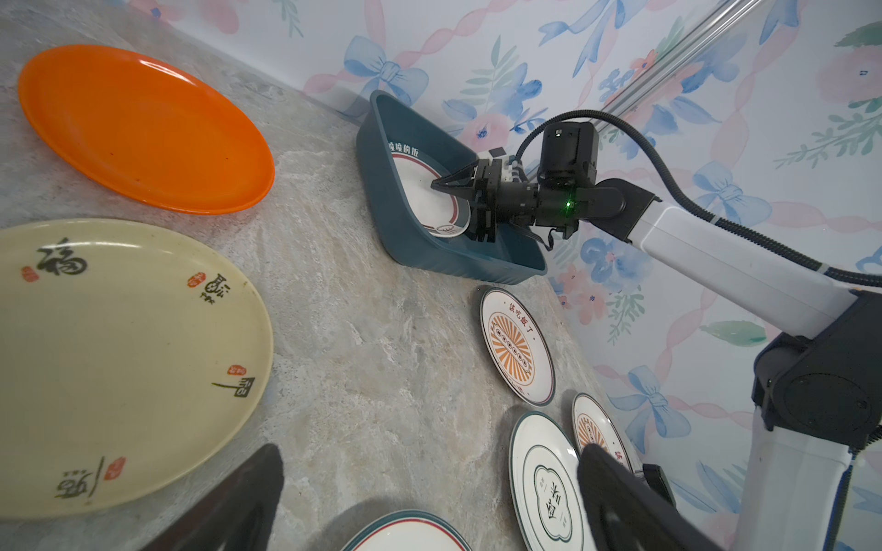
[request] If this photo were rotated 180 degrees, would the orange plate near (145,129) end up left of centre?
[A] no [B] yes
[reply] A
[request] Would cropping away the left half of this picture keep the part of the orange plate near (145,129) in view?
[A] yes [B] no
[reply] B
